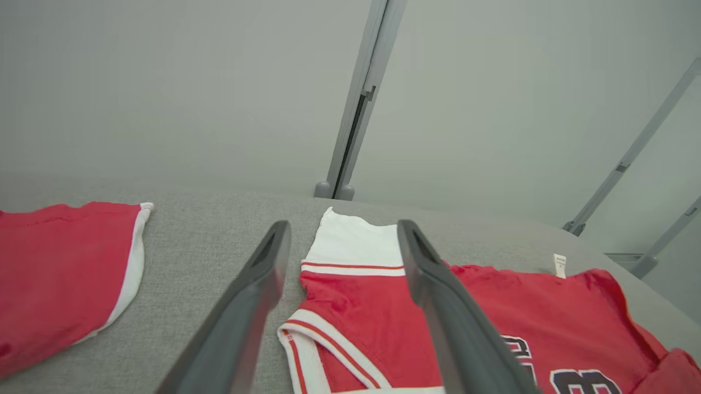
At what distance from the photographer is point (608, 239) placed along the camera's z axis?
3.841 ft

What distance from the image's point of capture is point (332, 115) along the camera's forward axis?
632 millimetres

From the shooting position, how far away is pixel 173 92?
1.730ft

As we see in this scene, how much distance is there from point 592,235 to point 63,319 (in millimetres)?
1550

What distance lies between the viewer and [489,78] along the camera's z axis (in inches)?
26.25

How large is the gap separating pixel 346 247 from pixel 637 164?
1245 millimetres

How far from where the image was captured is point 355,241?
0.309 metres

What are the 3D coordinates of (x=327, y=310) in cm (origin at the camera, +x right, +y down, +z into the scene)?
(-2.0, 8.1, 21.4)

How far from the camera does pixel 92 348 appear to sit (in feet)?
0.500

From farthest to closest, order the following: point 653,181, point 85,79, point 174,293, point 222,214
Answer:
point 653,181 > point 85,79 > point 222,214 > point 174,293

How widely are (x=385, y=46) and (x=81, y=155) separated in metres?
0.691

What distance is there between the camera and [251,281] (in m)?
0.076

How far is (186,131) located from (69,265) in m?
0.475

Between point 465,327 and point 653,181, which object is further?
point 653,181

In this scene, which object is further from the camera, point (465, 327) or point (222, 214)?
point (222, 214)

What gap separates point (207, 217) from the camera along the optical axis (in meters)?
0.290

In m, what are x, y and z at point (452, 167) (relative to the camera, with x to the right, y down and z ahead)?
(0.295, -0.121, 0.795)

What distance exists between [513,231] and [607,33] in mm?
632

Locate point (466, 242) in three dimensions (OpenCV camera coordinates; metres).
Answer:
(0.168, 0.049, 0.396)

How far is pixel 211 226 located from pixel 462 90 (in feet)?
2.157

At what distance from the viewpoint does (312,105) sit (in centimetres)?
60.9

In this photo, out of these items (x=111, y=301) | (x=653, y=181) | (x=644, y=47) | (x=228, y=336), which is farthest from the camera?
(x=653, y=181)
